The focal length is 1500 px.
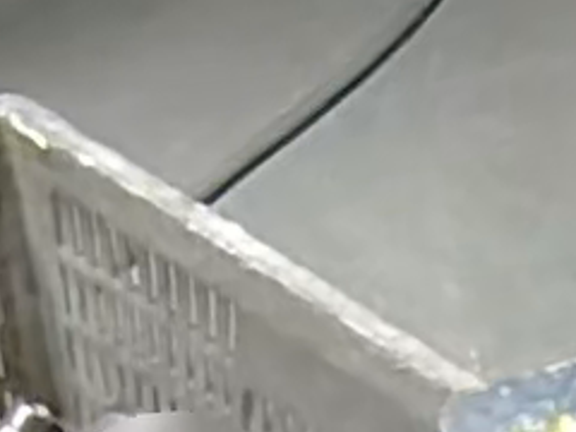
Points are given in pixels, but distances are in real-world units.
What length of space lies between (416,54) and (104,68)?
0.231 meters

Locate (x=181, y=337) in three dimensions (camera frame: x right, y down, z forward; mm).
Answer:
(-54, 62, 758)

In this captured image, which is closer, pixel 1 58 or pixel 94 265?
pixel 94 265

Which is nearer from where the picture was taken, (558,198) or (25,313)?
(25,313)

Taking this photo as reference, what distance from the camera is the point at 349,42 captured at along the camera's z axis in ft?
3.687

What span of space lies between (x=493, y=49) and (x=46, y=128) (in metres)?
0.491

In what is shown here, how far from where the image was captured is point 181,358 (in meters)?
0.771

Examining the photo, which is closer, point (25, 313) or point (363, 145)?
point (25, 313)

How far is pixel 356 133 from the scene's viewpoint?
1069 mm

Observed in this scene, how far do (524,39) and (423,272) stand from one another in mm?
234

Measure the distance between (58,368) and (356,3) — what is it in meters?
0.415

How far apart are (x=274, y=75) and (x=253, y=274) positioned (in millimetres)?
443

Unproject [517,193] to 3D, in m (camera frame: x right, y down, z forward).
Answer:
(0.158, -0.016, 1.039)

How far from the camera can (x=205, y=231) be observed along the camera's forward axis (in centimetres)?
68.4

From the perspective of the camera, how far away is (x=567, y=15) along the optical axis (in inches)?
45.45

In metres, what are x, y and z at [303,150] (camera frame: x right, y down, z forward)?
(0.011, -0.046, 1.054)

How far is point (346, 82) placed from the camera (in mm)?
1103

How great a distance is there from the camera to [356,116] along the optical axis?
1079 millimetres

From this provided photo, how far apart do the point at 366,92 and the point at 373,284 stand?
0.175m

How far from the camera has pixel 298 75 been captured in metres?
1.101

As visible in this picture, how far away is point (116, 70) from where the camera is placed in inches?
43.26
